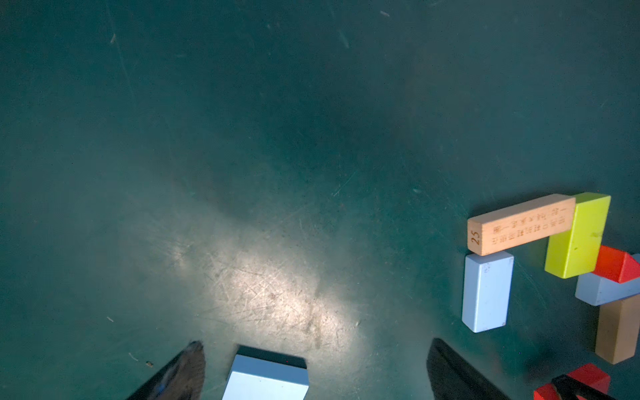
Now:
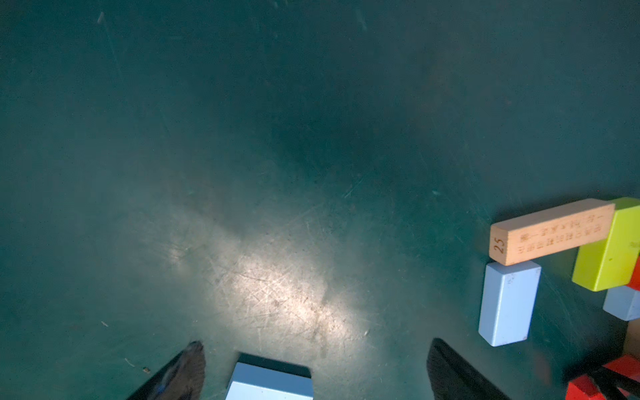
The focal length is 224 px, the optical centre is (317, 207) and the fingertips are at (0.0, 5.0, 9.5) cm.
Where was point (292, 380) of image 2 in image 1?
[289, 370]
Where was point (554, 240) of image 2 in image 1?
[523, 231]
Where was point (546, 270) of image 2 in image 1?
[519, 260]
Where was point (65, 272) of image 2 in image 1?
[73, 270]
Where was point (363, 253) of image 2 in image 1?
[352, 247]
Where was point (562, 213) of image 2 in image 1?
[530, 207]
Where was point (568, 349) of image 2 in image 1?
[546, 335]
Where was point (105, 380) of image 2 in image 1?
[109, 375]
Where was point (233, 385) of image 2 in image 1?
[233, 375]
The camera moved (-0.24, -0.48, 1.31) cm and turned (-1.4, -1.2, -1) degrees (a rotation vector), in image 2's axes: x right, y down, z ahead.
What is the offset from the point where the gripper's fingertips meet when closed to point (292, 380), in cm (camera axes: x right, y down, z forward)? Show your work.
In image 1: (289, 370)
Lens distortion: small
With the camera's turn undone = (289, 370) rotated by (1.4, 1.2, 1) degrees = (291, 361)
Shift in y = 361 - 380 = -19 px
Pixels from centre = 361 - 207 = 154 px
Depth = (focal length × move down - pixels from centre × move ahead) / shift = (224 × (-0.48) - 154 × 1.31) / (-19) = (-107.52 - 201.74) / (-19) = -309.26 / (-19) = 16.3 cm
Right of the camera ≈ -1.8 cm
Down from the camera ≈ 11.7 cm
Offset = (right, down, depth) - fingertips = (-1.8, 11.7, 16.3) - (0.0, 5.0, 9.5) = (-1.8, 6.7, 6.8) cm
Between the fingers? no
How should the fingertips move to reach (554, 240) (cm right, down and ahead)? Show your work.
In image 1: (523, 231)
Lens distortion: small
With the camera's turn undone = (523, 231) rotated by (1.4, 1.2, 1) degrees = (531, 230)
Shift in x = 531 - 554 = -23 px
Pixels from centre = 531 - 317 = 214 px
Depth = (focal length × move right - pixels from centre × move ahead) / shift = (224 × (-0.24) - 214 × 1.31) / (-23) = (-53.76 - 280.34) / (-23) = -334.1 / (-23) = 14.5 cm
Right of the camera = (x - centre x) × depth / focal length = (554 - 317) × 14.5 / 224 = 15.3 cm
Down from the camera = (y - centre y) × depth / focal length = (240 - 207) × 14.5 / 224 = 2.1 cm
Offset = (right, down, depth) - fingertips = (15.3, 2.1, 14.5) - (0.0, 5.0, 9.5) = (15.3, -2.9, 5.0) cm
Between the fingers? no
